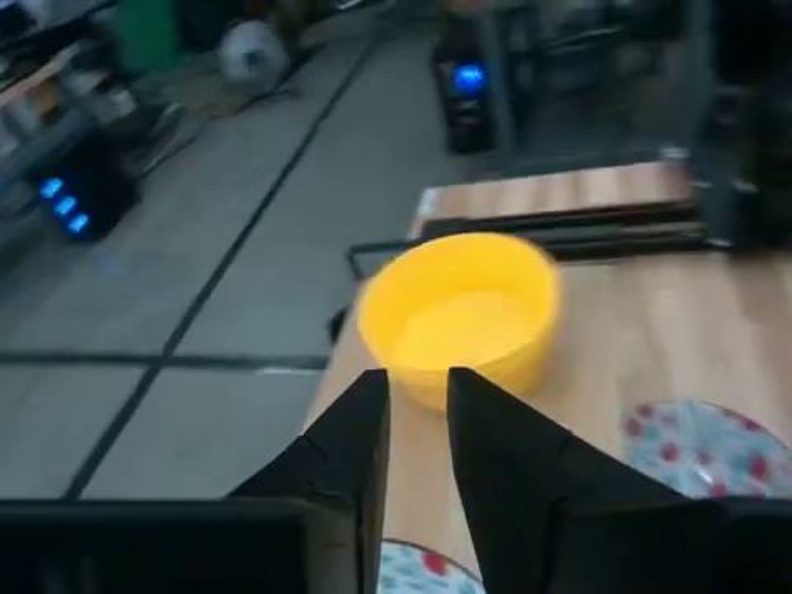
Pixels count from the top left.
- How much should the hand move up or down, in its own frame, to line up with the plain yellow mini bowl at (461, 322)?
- down by 7.2 centimetres
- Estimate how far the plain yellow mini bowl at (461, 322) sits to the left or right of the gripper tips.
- right by 4.4 centimetres
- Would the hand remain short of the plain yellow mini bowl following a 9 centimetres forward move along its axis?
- yep
